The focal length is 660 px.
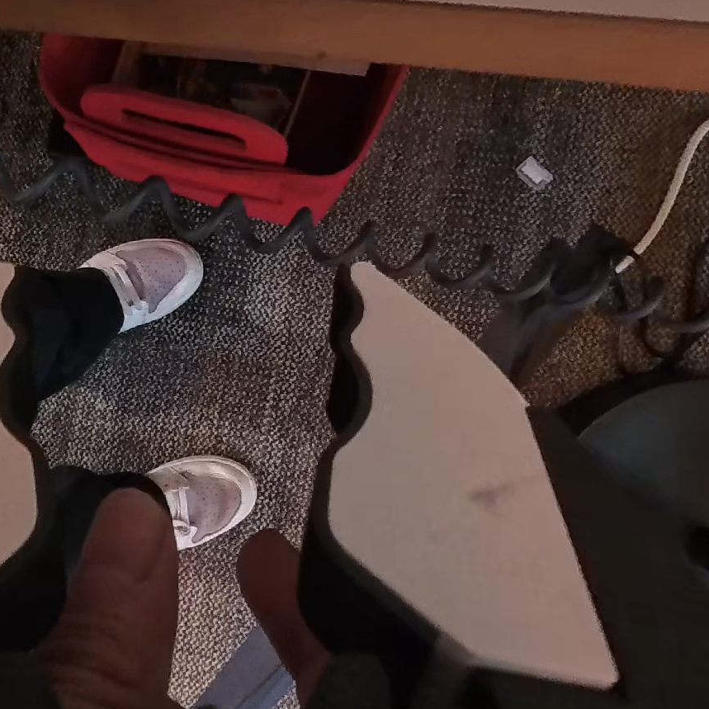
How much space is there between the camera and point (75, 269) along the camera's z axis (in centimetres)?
71.6

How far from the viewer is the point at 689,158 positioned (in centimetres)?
84.5

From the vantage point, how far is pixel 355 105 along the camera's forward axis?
712 mm

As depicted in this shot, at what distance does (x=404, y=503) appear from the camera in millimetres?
82

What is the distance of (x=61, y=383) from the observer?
2.259ft

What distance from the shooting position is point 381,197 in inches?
32.63
